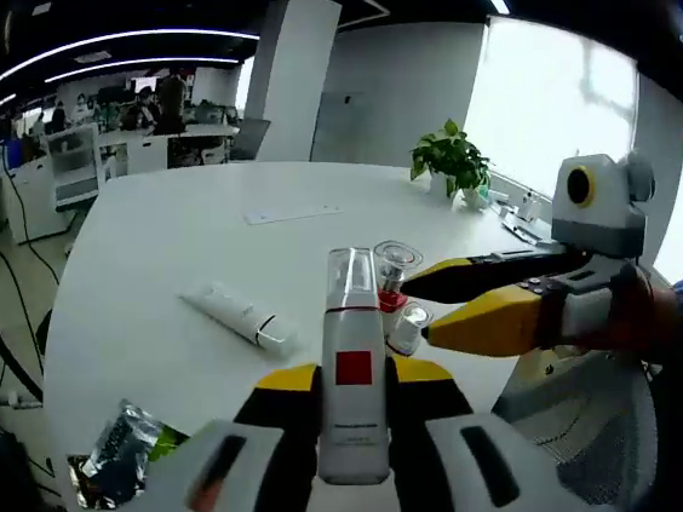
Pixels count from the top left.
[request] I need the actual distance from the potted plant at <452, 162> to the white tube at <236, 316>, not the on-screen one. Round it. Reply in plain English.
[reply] The real-world distance between the potted plant at <452, 162> and the white tube at <236, 316> is approximately 107 cm.
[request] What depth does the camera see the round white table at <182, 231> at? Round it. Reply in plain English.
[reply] The range from the camera to the round white table at <182, 231> is 47 cm.
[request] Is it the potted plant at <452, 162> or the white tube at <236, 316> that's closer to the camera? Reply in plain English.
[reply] In the depth comparison of the potted plant at <452, 162> and the white tube at <236, 316>, the closer one is the white tube.
